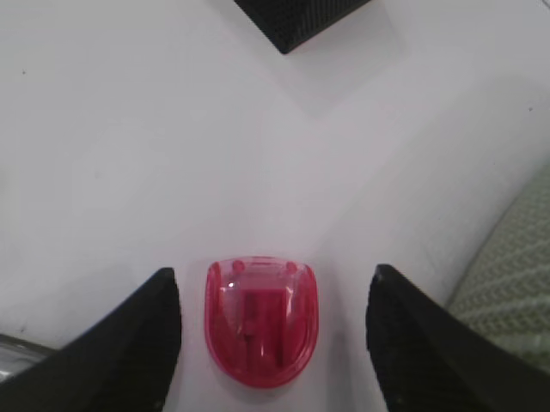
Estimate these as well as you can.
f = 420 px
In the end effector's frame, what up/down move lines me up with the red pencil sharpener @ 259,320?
down by 0.021 m
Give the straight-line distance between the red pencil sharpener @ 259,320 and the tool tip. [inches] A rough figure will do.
approximately 1 inch
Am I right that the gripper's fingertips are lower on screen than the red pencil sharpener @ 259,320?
no
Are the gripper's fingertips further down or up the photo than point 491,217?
down
